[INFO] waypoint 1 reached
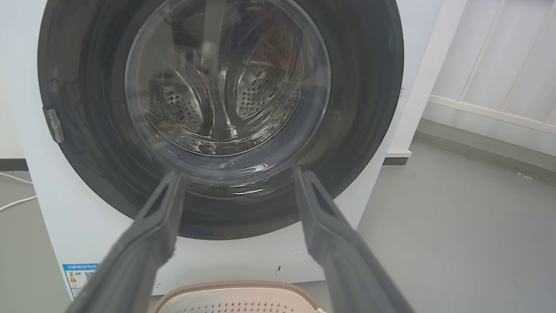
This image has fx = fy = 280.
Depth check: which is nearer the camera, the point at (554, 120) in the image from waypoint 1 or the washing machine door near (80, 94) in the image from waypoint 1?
The washing machine door near (80, 94) in the image from waypoint 1.

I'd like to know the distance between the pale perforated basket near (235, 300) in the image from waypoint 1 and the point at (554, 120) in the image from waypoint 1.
1.95 m.

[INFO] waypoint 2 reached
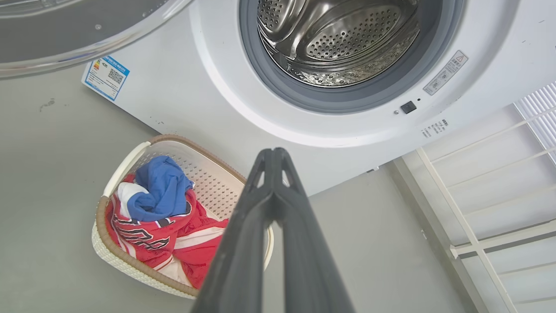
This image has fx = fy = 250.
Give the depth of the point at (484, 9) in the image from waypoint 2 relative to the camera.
0.33 m.

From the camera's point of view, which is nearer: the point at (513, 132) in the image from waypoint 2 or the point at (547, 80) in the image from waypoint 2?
The point at (547, 80) in the image from waypoint 2.

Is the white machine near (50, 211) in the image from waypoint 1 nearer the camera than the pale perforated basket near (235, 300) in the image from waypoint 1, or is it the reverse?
The white machine.

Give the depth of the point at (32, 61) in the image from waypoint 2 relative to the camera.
0.19 m.

